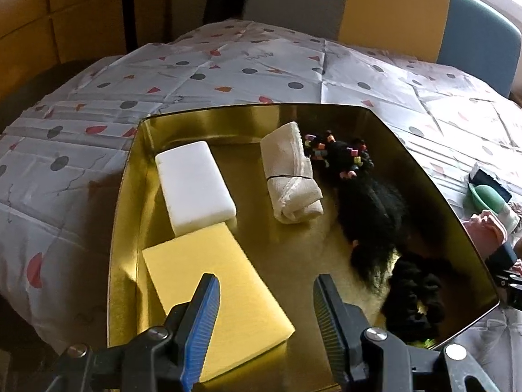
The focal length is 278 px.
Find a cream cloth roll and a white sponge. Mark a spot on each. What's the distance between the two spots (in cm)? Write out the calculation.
Cream cloth roll: pixel (293, 181), depth: about 24.8 cm
White sponge: pixel (195, 188), depth: about 24.5 cm
Offset across the image: about 8.7 cm
Depth offset = 24.8 - 24.5 = 0.3 cm
Distance = sqrt(offset across the image^2 + depth offset^2) = sqrt(8.7^2 + 0.3^2) = 8.7 cm
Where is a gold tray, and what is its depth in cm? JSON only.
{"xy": [128, 208], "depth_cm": 21.1}
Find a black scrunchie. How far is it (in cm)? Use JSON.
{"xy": [412, 298], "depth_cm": 18.7}
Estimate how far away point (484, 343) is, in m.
0.179
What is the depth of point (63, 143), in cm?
31.7
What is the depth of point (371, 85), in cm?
53.0
